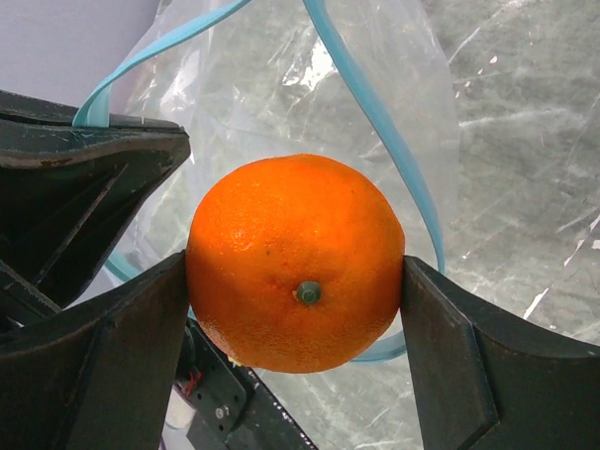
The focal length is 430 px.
what is distance of the round orange fruit near (296, 241) to the camera
A rough figure will do.
Answer:
12 centimeters
In this image, is the round orange fruit near (296, 241) narrower than 16 centimeters?
Answer:
Yes
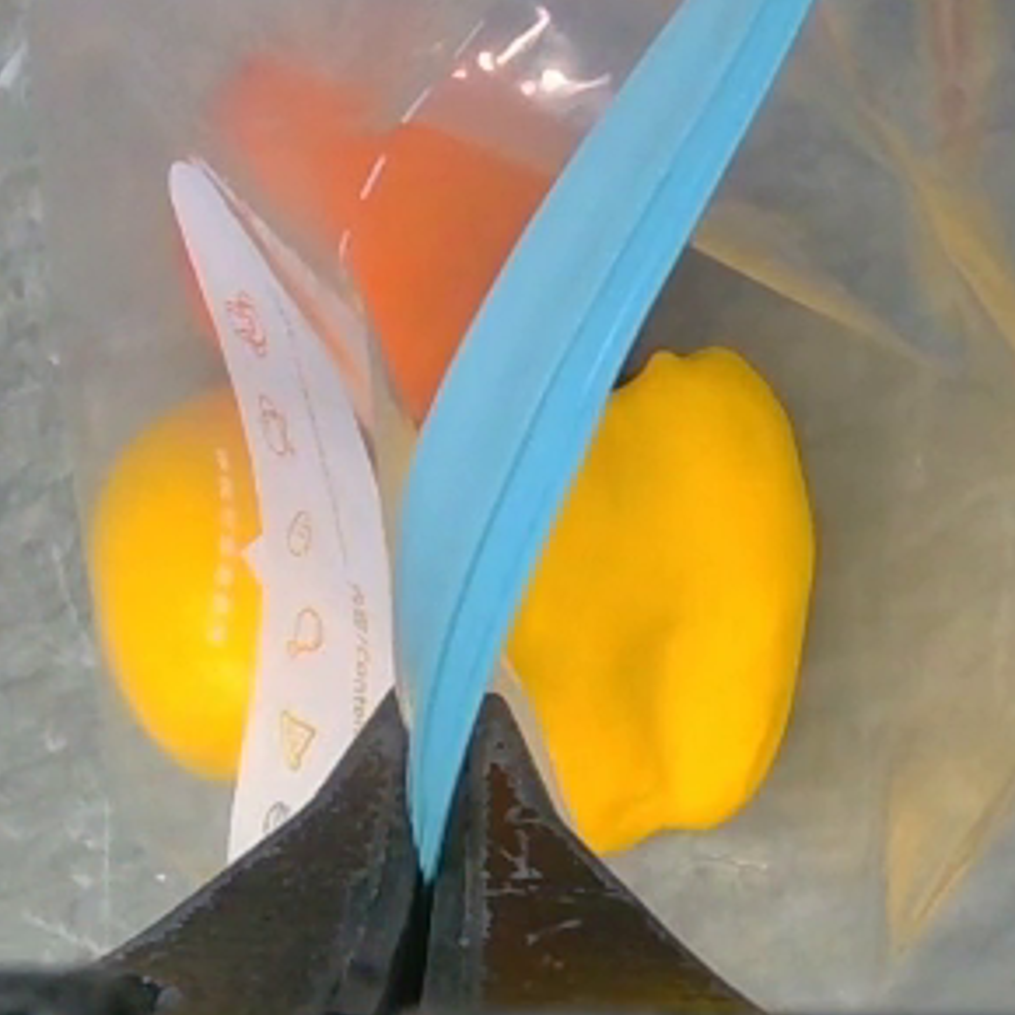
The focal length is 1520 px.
what is distance of the yellow lemon near (176, 596) to the camera
A rough figure will do.
Answer:
28 centimeters
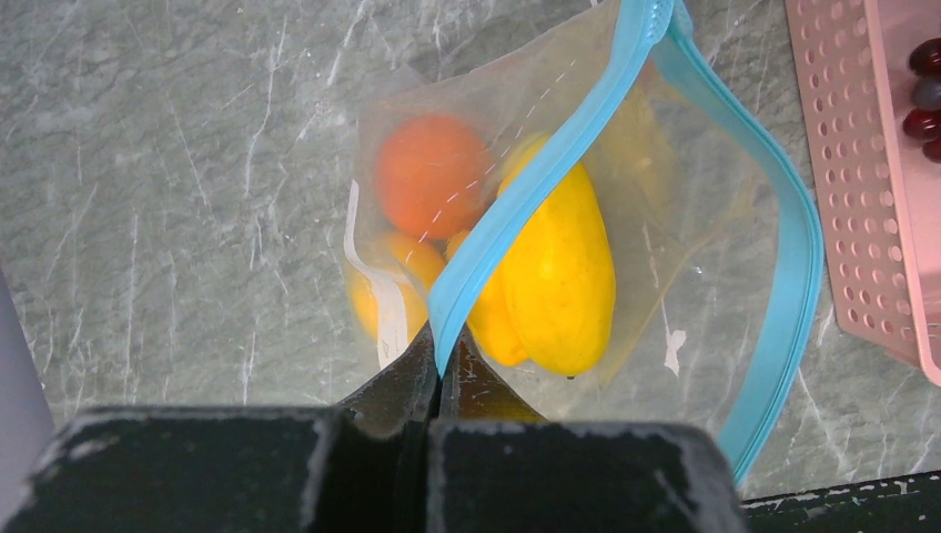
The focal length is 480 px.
what is distance of the orange fruit near (433, 160) to the camera
A rough figure will do.
Answer:
34 centimeters
